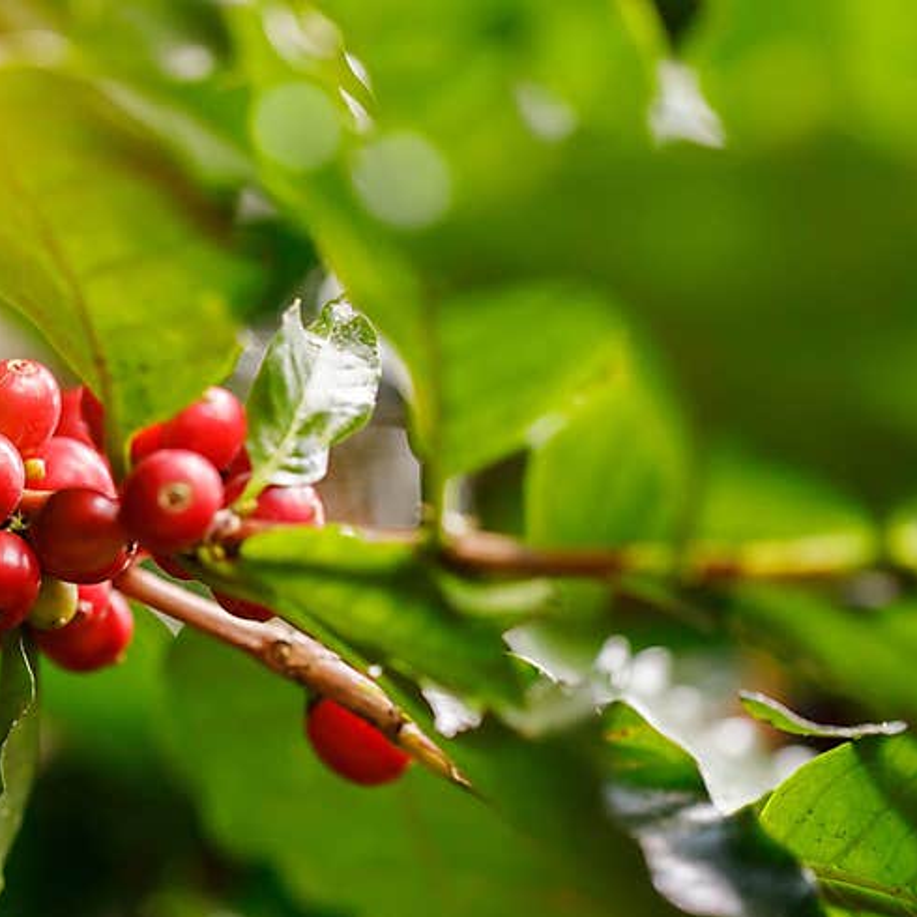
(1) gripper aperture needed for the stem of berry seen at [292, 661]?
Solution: About 0.6 cm, judging by the image.
